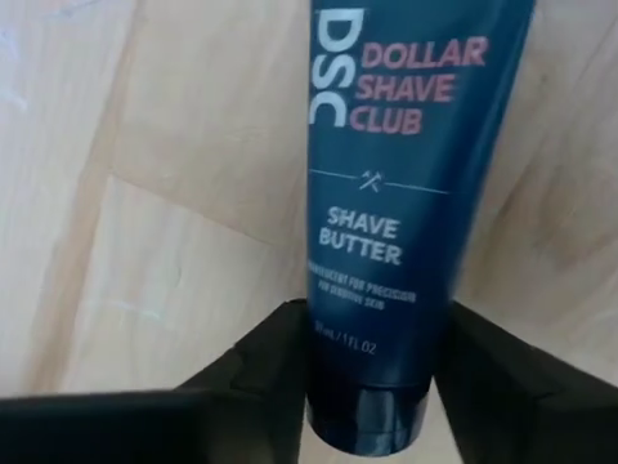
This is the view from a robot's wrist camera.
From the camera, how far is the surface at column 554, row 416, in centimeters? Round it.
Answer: Looks like 5 cm.
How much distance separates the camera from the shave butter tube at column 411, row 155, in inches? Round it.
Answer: About 3 in.
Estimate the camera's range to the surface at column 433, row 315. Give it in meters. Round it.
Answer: 0.08 m, roughly.
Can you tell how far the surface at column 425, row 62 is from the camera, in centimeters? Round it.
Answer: About 7 cm from the camera.
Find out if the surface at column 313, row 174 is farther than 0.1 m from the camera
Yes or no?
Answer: no
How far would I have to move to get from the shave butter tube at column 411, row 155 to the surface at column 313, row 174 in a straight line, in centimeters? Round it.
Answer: Around 2 cm.
